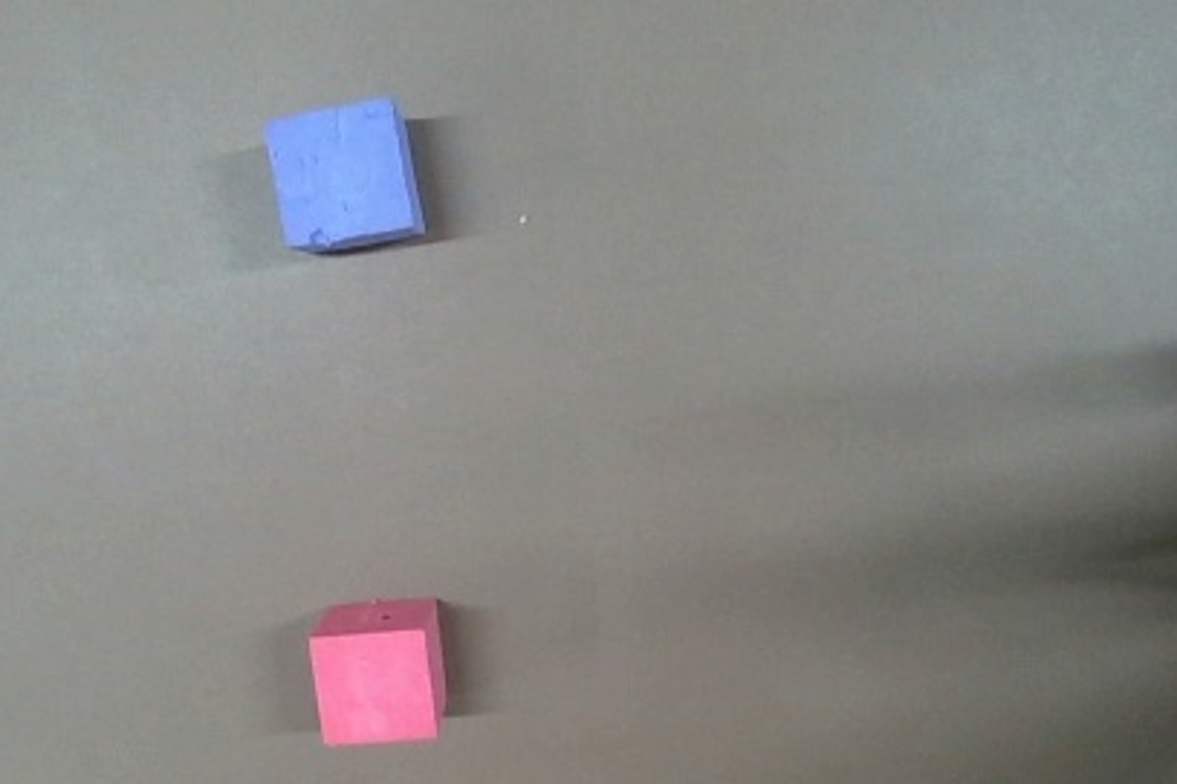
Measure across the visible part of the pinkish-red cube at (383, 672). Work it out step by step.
Physical span ~ 6.6 cm
Edge pixels: (315, 677), (445, 668)
Span in the image = sqrt((445 - 315)**2 + (677 - 668)**2) = 130 px
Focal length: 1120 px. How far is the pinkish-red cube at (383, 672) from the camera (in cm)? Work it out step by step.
Depth = focal length * physical span / span in the image = 1120 * 6.6 / 130 = 56.9 cm
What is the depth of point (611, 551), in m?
0.610
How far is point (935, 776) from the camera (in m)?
0.631
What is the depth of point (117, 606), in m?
0.626
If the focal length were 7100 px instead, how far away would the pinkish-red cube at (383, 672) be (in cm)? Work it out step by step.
Depth = focal length * physical span / span in the image = 7100 * 6.6 / 130 = 360.5 cm
